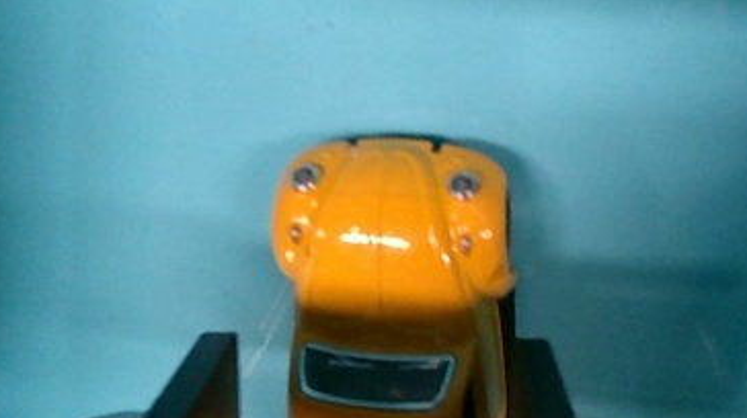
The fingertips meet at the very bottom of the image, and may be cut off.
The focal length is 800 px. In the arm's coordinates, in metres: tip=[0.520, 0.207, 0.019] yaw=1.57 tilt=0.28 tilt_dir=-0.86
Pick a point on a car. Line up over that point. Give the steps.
Car: pixel (386, 261)
Spot straight below the gripper: (373, 405)
Offset right in the picture: about 0.007 m
Offset up in the picture: about 0.038 m
Picture right, in the arm's axes = (cos(yaw), sin(yaw)) = (cos(1.57), sin(1.57)) = (0.001, 1.000)
Picture up, in the arm's axes = (-sin(yaw), cos(yaw)) = (-1.000, 0.001)
Move = offset right * picture right + offset up * picture up = 0.007 * (0.001, 1.000) + 0.038 * (-1.000, 0.001) = (-0.038, 0.007) m
New position = tip + move = (0.520, 0.207) + (-0.038, 0.007) = (0.482, 0.214) m
Distance to move = sqrt((-0.038)^2 + 0.007^2) = 0.039 m
Already lined up (within 0.02 m)? 0.039 >= 0.02, so no
